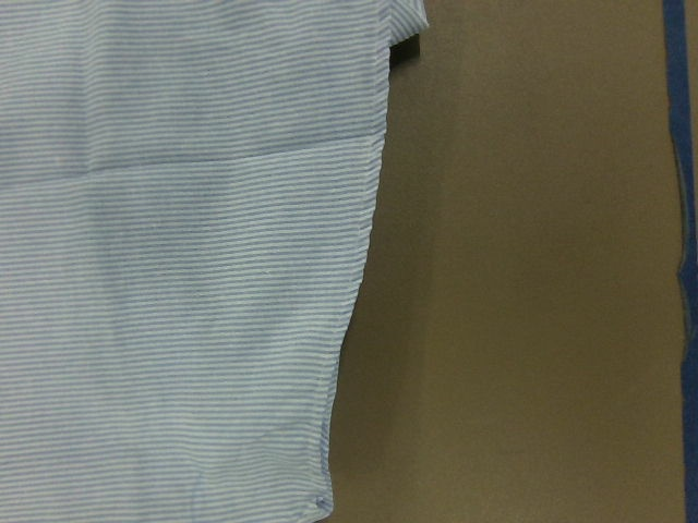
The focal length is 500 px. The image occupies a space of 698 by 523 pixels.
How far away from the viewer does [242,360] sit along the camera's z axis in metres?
0.211

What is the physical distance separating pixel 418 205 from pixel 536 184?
2.07 inches

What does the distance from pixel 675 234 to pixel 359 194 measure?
140mm

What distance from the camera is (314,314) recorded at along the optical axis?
0.689ft

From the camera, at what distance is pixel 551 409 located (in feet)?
0.725

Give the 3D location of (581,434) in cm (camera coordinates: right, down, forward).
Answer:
(10.1, 7.7, 22.1)

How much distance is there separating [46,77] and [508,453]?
0.259 metres

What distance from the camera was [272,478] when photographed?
0.674ft

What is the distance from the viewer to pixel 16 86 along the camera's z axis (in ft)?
0.711

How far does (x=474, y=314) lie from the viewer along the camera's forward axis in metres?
0.222

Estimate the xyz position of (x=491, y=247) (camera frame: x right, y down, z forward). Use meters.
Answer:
(0.062, -0.005, 0.222)

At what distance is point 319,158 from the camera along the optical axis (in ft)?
0.700

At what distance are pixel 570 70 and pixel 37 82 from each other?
0.762 ft

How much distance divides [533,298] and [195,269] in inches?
5.81

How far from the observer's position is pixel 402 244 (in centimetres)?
22.3

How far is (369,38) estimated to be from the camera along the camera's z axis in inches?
8.22

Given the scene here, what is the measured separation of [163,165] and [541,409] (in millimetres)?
195

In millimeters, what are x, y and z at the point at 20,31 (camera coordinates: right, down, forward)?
(-143, -99, 216)
